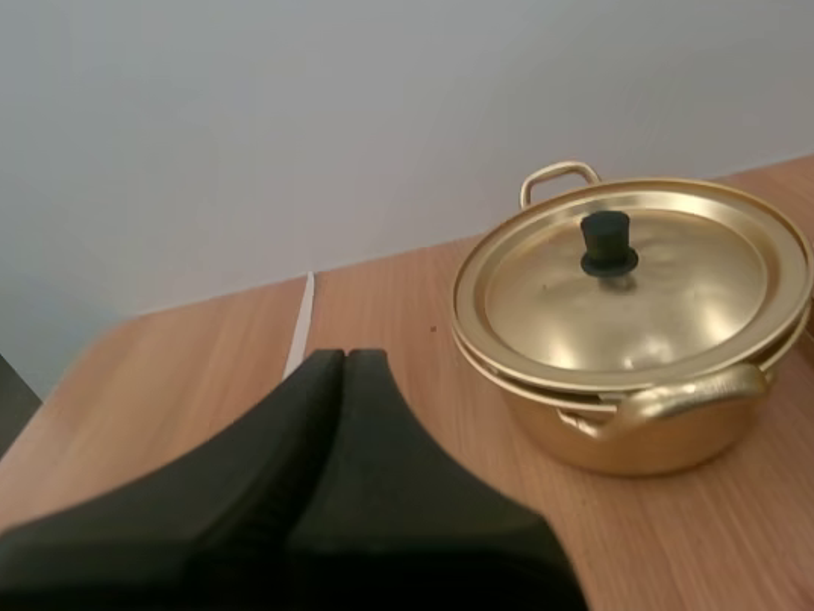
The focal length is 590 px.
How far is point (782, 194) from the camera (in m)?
0.444
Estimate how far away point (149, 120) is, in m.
0.464
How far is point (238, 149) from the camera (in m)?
0.478
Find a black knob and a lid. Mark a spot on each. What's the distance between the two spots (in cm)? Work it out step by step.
Black knob: pixel (610, 258), depth ~ 28.7 cm
Lid: pixel (620, 285), depth ~ 28.0 cm
Offset in the image plane ~ 1.3 cm
Depth offset = 28.7 - 28.0 = 0.7 cm
Straight-line distance = sqrt(offset in the image plane**2 + depth offset**2) = sqrt(1.3**2 + 0.7**2) = 1.5 cm
